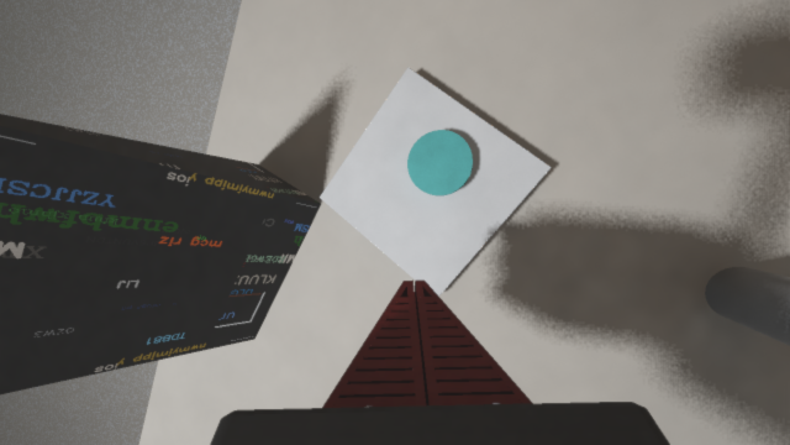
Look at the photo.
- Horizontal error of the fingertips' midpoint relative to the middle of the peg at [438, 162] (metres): 0.070
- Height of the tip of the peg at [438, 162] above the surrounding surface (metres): 0.010
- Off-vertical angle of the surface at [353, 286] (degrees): 90
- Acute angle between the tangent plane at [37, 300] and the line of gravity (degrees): 21
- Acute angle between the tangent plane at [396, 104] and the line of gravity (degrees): 90
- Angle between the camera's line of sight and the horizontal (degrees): 74
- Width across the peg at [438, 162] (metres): 0.045
